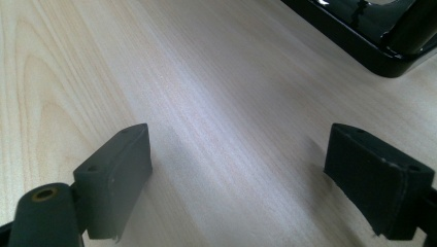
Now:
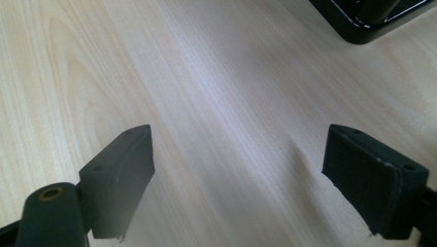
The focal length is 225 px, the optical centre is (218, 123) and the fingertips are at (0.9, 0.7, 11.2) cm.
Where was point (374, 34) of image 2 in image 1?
[408, 66]
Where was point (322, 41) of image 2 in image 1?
[350, 75]
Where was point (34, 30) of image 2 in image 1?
[4, 69]
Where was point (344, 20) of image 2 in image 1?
[372, 51]
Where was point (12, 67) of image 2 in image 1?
out of view
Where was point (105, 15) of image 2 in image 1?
[95, 52]
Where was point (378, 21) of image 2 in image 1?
[414, 51]
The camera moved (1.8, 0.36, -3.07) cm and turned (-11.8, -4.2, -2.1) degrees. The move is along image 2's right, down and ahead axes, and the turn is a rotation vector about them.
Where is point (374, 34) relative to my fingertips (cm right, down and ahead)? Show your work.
In image 1: (408, 66)
Lens distortion: small
Without the rotation = (408, 66) rotated by (11.8, 4.2, 2.1) degrees = (458, 16)
Disparity in x = 458 - 374 = 84 px
Pixels from centre = 458 - 218 = 240 px
Depth = (focal length * move right - pixels from centre * move ahead) / disparity = (225 * 1.8 - 240 * (-3.07)) / 84 = (405 - (-736.8)) / 84 = 1141.8 / 84 = 13.6 cm
Right of the camera: about 9.6 cm
Down from the camera: about -5.4 cm
From the fingertips = (right, down, depth) - fingertips = (9.6, -5.4, 13.6) - (0.9, 0.7, 11.2) = (8.7, -6.1, 2.4) cm
Would the fingertips close on that exact spot? no
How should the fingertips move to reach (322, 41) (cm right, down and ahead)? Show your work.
In image 1: (350, 75)
Lens distortion: small
Without the rotation = (350, 75) rotated by (11.8, 4.2, 2.1) degrees = (386, 26)
Disparity in x = 386 - 322 = 64 px
Pixels from centre = 386 - 218 = 168 px
Depth = (focal length * move right - pixels from centre * move ahead) / disparity = (225 * 1.8 - 168 * (-3.07)) / 64 = (405 - (-515.76)) / 64 = 920.76 / 64 = 14.4 cm
Right of the camera = (x - centre x) * depth / focal length = (322 - 218) * 14.4 / 225 = 6.7 cm
Down from the camera = (y - centre y) * depth / focal length = (41 - 123) * 14.4 / 225 = -5.2 cm
From the fingertips = (right, down, depth) - fingertips = (6.7, -5.2, 14.4) - (0.9, 0.7, 11.2) = (5.8, -5.9, 3.2) cm
Would the fingertips close on that exact spot? no
